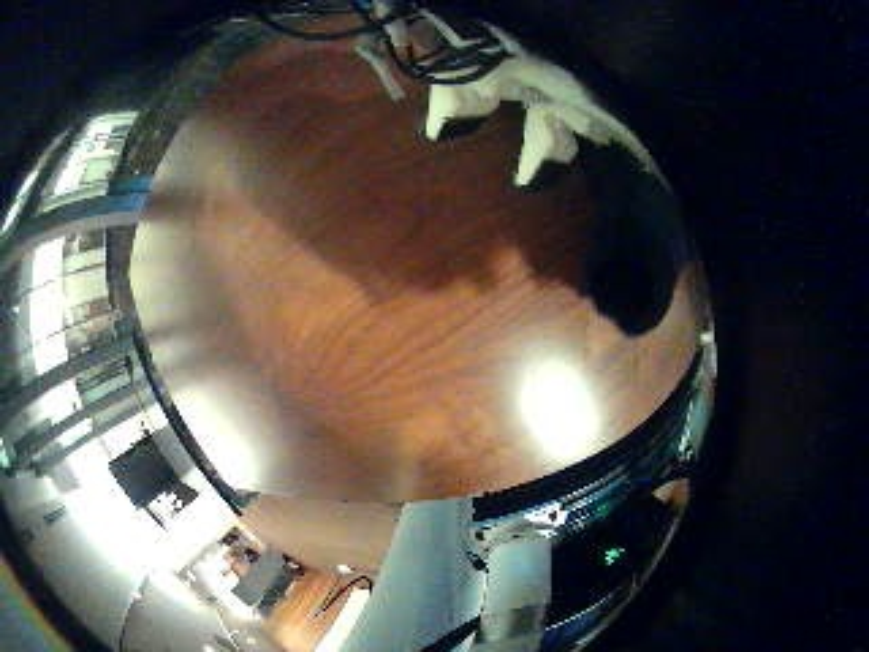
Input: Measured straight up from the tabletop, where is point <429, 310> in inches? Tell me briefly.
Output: Its height is 0.0 inches.
